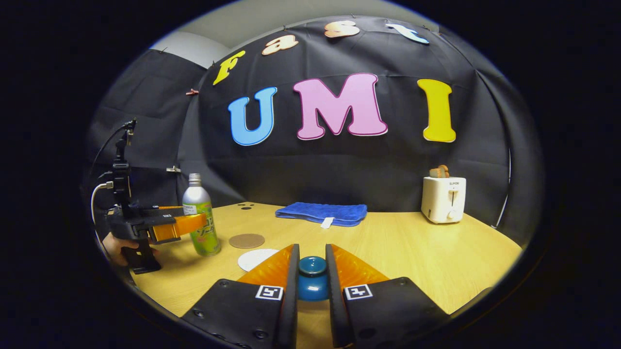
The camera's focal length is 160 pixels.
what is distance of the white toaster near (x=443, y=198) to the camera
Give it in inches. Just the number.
12.8
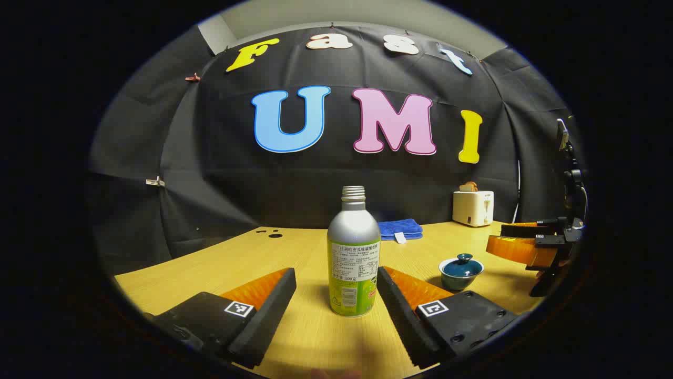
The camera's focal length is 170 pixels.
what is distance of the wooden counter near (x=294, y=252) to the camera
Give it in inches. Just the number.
15.5
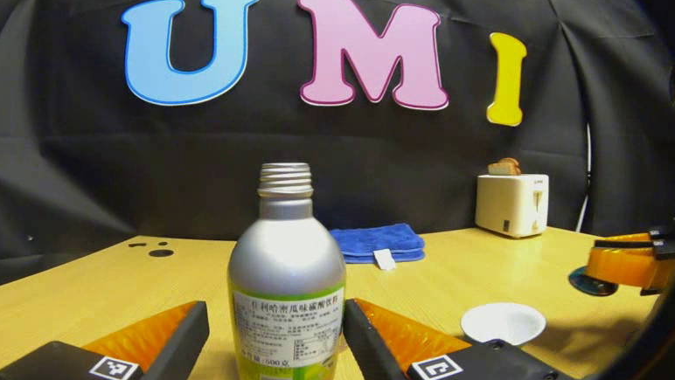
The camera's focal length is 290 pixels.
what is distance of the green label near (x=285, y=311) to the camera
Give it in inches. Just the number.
4.4
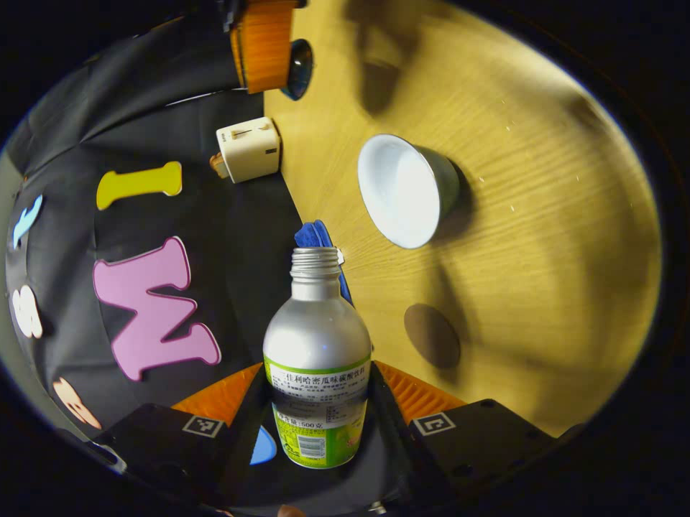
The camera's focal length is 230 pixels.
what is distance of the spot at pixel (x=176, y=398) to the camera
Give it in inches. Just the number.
12.4
